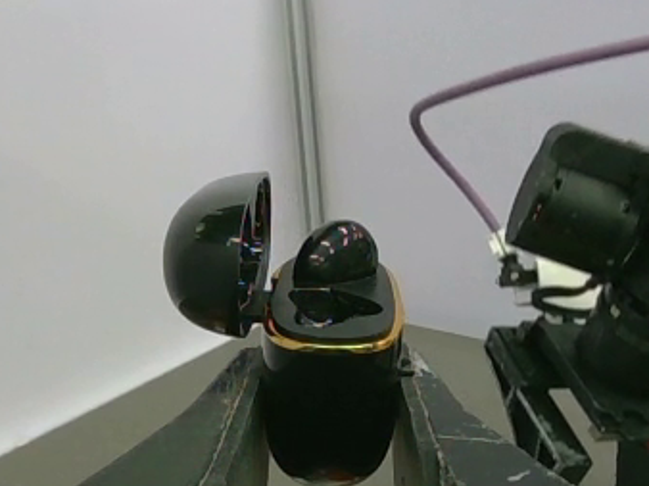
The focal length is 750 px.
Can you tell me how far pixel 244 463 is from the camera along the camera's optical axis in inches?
3.81

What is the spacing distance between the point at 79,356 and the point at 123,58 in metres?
0.33

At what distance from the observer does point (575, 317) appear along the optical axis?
1.515 ft

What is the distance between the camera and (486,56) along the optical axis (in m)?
0.86

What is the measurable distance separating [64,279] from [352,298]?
2.397 ft

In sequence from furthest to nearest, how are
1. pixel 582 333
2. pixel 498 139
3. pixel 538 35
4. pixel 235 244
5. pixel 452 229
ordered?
1. pixel 452 229
2. pixel 498 139
3. pixel 538 35
4. pixel 582 333
5. pixel 235 244

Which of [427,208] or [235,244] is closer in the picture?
[235,244]

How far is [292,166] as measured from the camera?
105.4 cm

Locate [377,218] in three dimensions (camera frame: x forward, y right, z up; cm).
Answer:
(101.8, 7.1, 3.3)

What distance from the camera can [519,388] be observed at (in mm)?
430

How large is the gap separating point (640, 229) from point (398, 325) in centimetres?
28.8

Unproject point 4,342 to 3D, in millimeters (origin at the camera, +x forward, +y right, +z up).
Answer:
(748, -321, -100)

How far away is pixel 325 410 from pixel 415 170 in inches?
33.85

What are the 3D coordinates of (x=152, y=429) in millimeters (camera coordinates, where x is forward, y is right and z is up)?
(749, -173, -188)

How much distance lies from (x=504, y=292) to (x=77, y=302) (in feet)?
1.64

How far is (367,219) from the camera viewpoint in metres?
1.03

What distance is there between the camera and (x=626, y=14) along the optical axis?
75.3 cm

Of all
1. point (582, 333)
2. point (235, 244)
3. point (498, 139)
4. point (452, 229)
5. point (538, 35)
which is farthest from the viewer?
point (452, 229)

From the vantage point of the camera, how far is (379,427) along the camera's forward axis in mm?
120

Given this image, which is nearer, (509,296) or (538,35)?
(538,35)

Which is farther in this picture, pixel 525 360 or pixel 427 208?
pixel 427 208

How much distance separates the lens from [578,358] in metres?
0.42

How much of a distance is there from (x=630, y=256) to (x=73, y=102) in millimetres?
598
